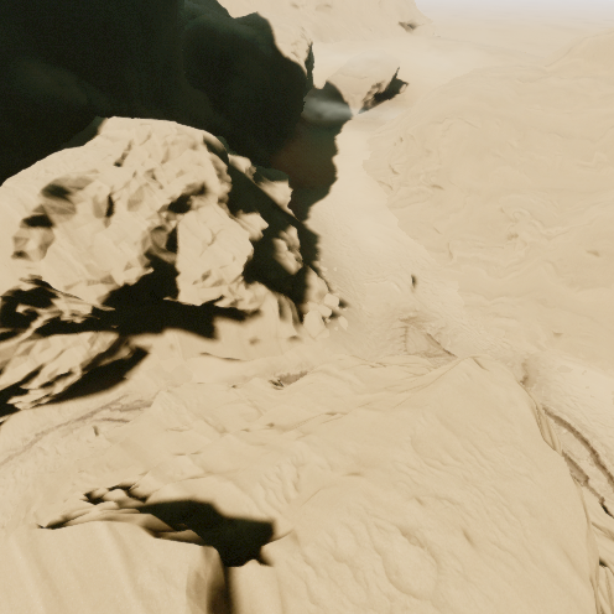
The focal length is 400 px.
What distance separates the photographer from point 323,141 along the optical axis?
45895 mm

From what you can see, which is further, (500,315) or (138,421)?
(500,315)

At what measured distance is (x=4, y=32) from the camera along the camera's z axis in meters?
21.8

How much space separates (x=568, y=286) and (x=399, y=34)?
63.7 metres

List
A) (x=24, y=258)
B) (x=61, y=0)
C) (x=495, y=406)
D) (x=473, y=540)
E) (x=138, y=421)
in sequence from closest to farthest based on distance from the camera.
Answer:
(x=473, y=540)
(x=495, y=406)
(x=24, y=258)
(x=138, y=421)
(x=61, y=0)

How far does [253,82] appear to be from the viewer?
38.7 m

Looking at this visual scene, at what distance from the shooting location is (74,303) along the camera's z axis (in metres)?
17.7

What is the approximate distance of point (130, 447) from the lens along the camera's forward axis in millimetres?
11788

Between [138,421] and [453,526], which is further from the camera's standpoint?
[138,421]

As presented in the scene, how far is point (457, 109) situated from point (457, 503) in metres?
31.0

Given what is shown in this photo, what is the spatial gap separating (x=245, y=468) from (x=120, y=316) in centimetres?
1486

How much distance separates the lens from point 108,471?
38.0 ft

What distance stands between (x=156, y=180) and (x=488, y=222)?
2294cm

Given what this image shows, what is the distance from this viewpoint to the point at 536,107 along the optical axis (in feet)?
95.8

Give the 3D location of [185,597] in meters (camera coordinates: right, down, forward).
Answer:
(-1.61, 3.78, 5.30)

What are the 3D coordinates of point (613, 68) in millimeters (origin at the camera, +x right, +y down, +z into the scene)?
(21610, -16962, 28636)

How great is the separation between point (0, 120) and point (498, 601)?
94.2 feet

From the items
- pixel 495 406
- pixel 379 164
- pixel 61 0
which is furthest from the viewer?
pixel 379 164

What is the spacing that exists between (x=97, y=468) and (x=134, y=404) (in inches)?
396

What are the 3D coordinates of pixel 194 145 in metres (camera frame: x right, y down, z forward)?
(-6.17, -8.88, 20.90)

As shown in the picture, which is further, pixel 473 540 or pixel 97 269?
pixel 97 269

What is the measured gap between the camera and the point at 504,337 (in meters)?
26.5

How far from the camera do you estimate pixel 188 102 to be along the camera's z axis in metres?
33.7
